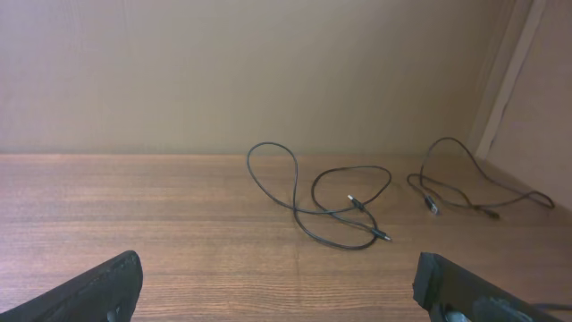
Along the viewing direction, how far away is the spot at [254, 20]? Somewhere near 534mm.
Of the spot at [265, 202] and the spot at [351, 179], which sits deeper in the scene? The spot at [351, 179].
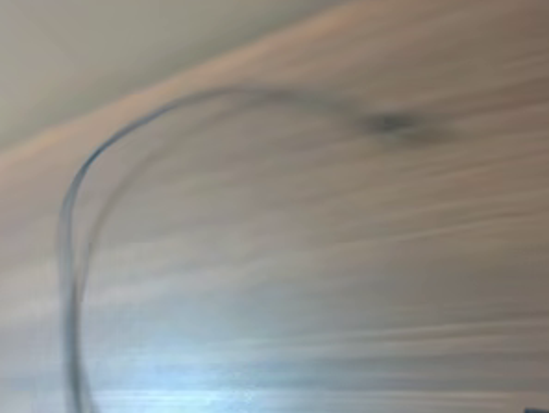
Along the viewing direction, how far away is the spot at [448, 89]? Somewhere near 300mm.
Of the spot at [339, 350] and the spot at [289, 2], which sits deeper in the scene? The spot at [289, 2].
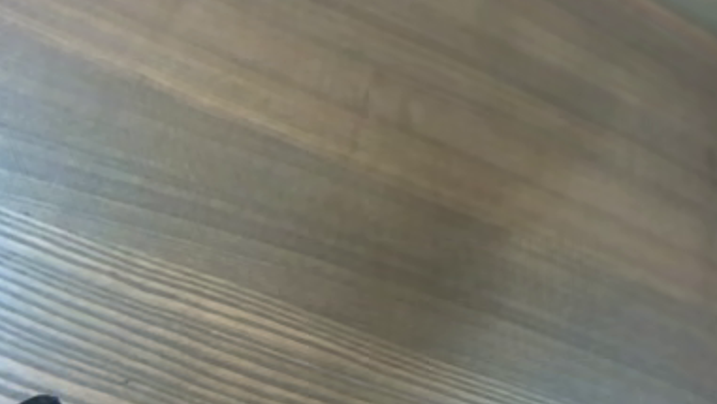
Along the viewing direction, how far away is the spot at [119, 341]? Somewhere near 366mm.
